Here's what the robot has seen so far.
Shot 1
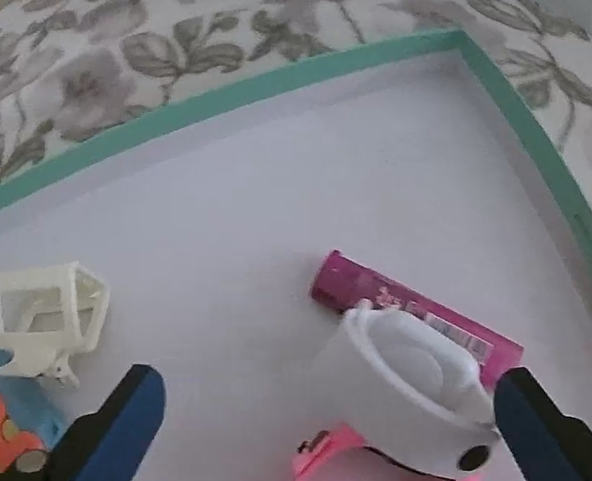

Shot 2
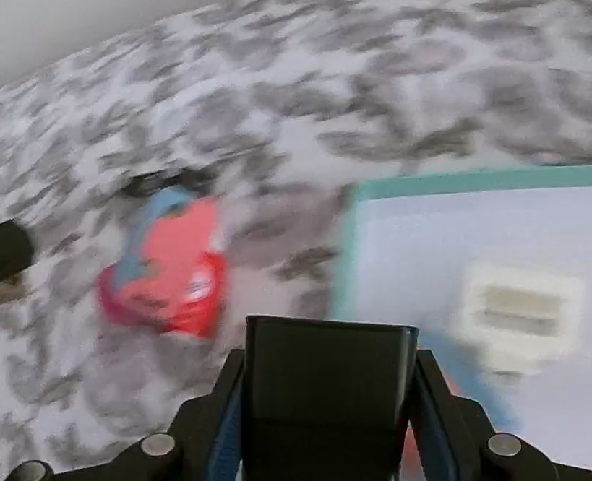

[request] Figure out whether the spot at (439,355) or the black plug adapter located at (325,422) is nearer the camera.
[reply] The black plug adapter located at (325,422).
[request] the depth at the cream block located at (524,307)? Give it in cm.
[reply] Roughly 16.2cm from the viewpoint.
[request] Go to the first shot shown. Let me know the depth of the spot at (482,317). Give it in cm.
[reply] It's roughly 15.6cm from the lens.
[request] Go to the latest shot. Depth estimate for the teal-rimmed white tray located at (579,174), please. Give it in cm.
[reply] Looks like 18.4cm.
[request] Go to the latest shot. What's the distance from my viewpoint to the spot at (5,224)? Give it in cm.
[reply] Approximately 13.3cm.
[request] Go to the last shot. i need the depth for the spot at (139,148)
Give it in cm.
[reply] Around 34.9cm.
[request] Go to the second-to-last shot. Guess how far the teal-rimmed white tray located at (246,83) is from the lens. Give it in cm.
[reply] 18.4cm, roughly.
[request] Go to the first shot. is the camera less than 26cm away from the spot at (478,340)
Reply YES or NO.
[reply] YES.
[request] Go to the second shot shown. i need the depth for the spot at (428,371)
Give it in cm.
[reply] It's roughly 10.1cm from the lens.
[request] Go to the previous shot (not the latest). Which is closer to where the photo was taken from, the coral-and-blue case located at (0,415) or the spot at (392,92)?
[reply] I'd say the coral-and-blue case located at (0,415).
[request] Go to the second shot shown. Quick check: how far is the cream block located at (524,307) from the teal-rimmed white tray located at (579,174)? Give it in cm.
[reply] It's about 7.8cm.
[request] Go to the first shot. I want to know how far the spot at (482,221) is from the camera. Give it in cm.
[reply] Its depth is about 17.2cm.
